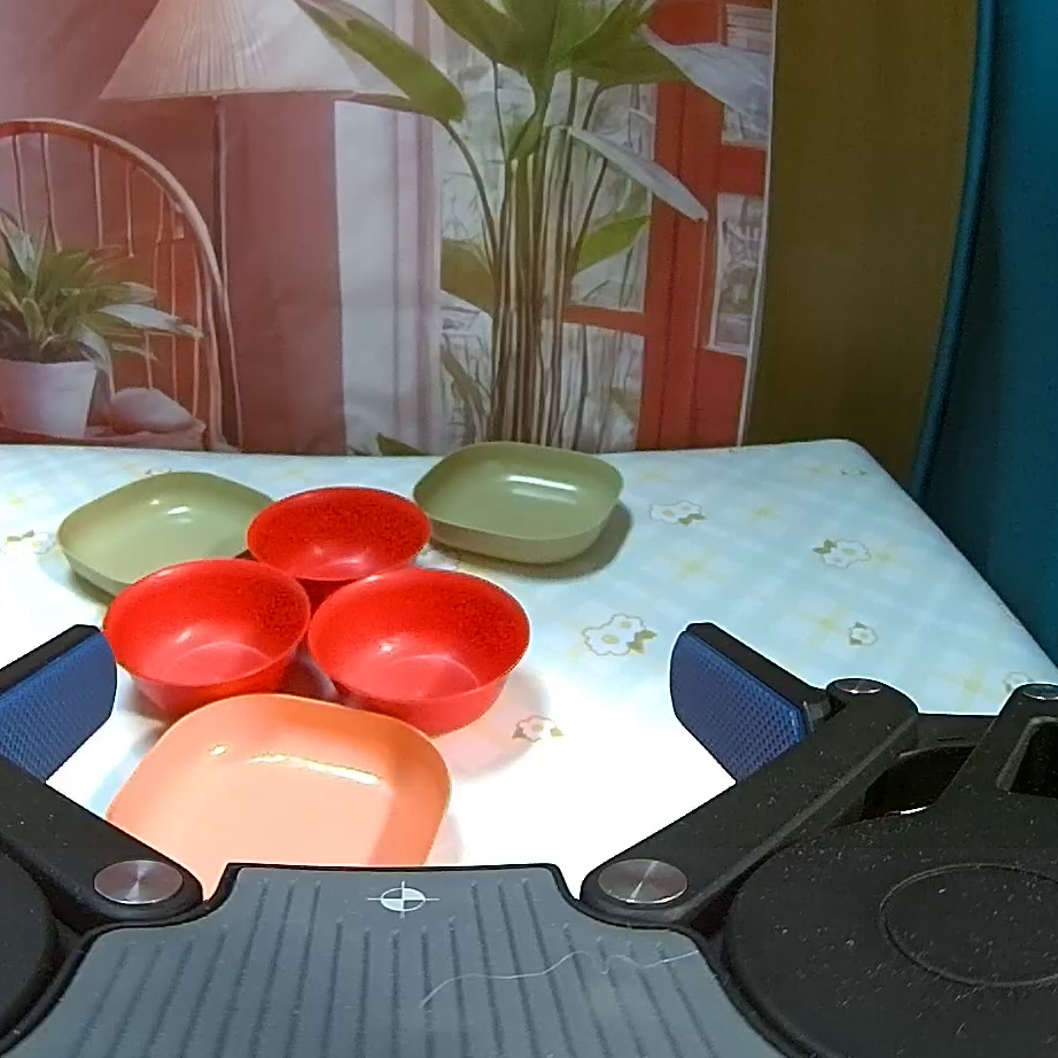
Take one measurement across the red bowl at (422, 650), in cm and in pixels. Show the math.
True span ≈ 10.9 cm
Edge pixels: (325, 602), (506, 678)
Apparent span = sqrt((506 - 325)^2 + (678 - 602)^2) = 196 px
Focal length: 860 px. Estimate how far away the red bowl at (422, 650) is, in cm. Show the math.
Distance = focal length * true span / apparent span = 860 * 10.9 / 196 = 47.8 cm
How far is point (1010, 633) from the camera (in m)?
0.46
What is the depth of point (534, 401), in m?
0.82
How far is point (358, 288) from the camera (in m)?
0.80
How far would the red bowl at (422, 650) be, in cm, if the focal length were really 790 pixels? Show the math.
Distance = focal length * true span / apparent span = 790 * 10.9 / 196 = 43.9 cm
